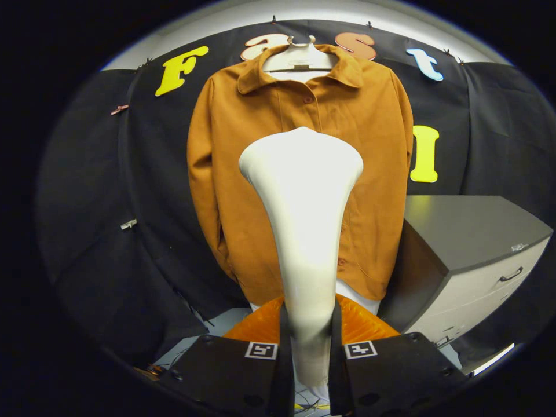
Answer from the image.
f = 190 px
<question>20in — is the orange-brown button-up jacket at pixel (235, 193) closer than that to the camera? Return JSON.</question>
<answer>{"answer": true}</answer>
<question>how about the white garment steamer at pixel (303, 220), is it farther than 8in from the camera
Return JSON.</question>
<answer>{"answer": false}</answer>
<question>Between the orange-brown button-up jacket at pixel (235, 193) and the white garment steamer at pixel (303, 220), how far is it, in inches? Return JSON.</question>
<answer>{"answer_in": 9.3}</answer>
<question>Is point (348, 263) set back farther from the camera than point (249, 299)? Return JSON.</question>
<answer>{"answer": false}</answer>
<question>What distance separates point (227, 341) from the camera, in inches? Return JSON.</question>
<answer>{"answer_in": 2.6}</answer>
